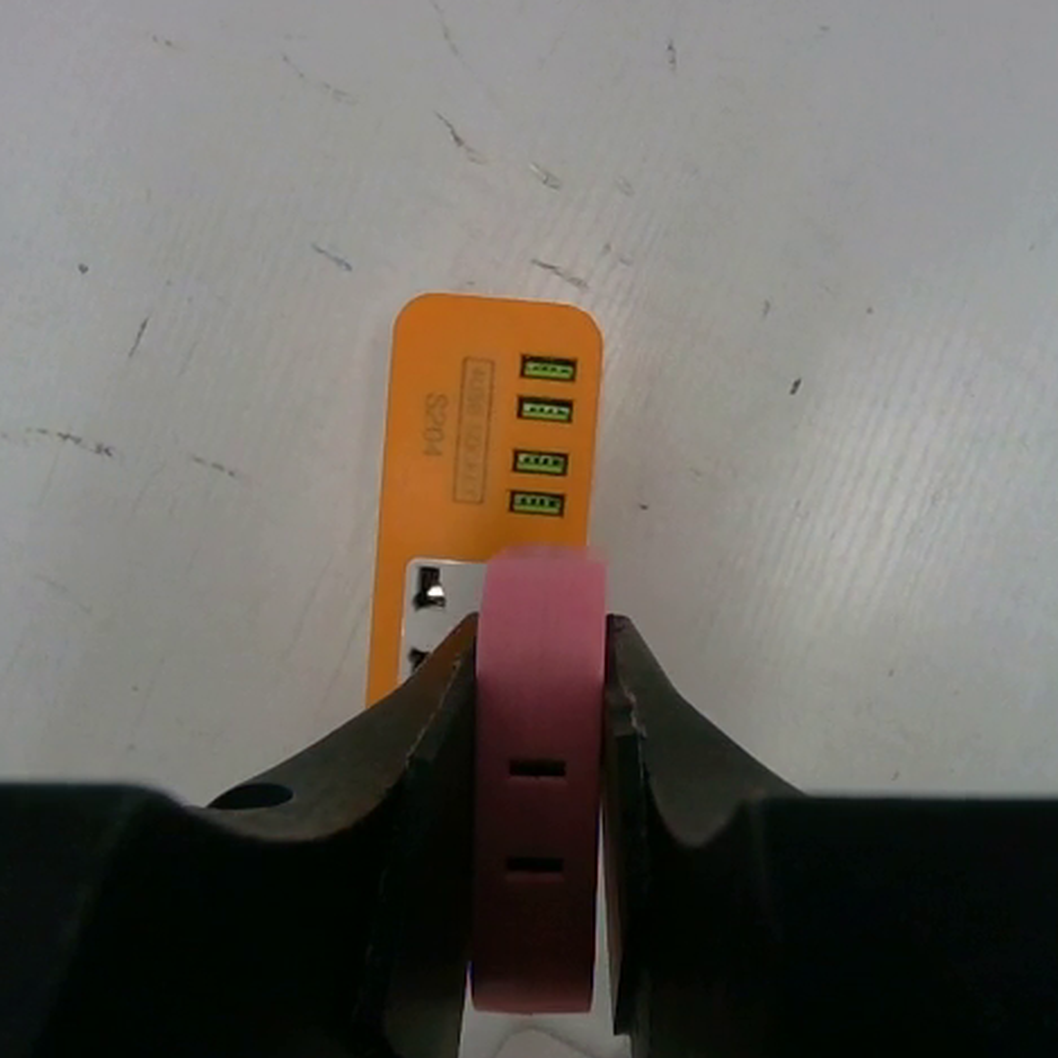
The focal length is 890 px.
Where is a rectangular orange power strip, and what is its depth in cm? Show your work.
Location: (492, 393)
Edge pixels: (382, 496), (589, 513)
Size in pixels = √((589 - 382)² + (513 - 496)²) = 208 px
True size ≈ 4.8 cm
Distance = focal length × true size / size in pixels = 890 × 4.8 / 208 = 20.5 cm
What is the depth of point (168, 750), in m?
0.237
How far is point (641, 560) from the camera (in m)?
0.237
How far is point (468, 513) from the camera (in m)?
0.205
